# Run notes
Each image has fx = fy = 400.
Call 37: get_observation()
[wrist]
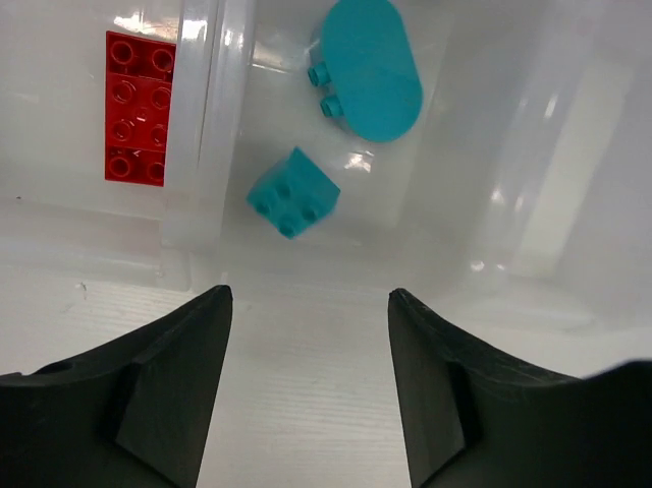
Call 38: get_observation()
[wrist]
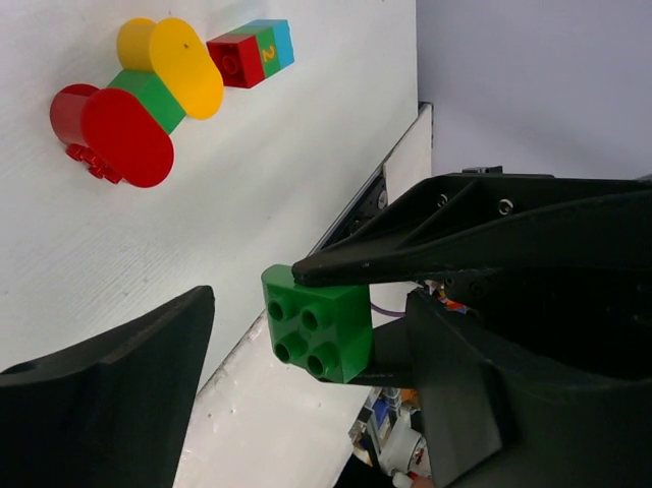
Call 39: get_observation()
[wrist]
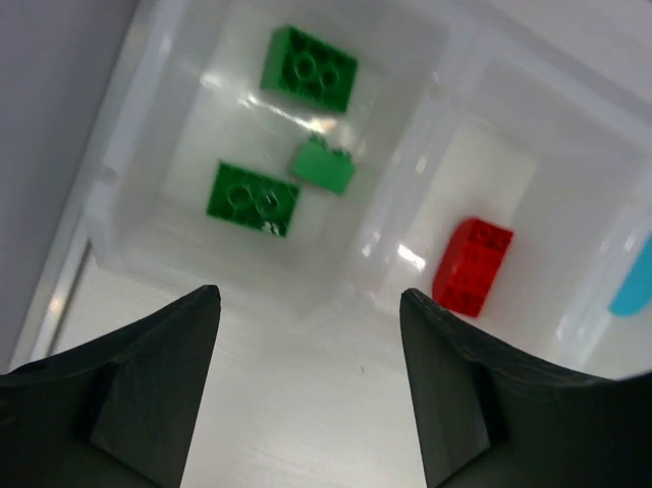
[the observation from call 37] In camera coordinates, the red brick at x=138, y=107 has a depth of 17.1 cm.
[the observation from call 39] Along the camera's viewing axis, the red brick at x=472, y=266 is 25.1 cm out.
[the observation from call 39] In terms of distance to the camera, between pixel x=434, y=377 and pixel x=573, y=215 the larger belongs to pixel x=573, y=215.
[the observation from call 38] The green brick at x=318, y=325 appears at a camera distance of 13.1 cm.
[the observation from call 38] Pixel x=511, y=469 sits 6.9 cm from the camera.
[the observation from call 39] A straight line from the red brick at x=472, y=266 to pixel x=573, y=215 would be 6.2 cm long.
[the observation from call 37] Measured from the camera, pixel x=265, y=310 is 23.8 cm away.
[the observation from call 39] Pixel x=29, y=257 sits 23.5 cm from the camera.
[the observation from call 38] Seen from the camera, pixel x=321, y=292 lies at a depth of 12.7 cm.
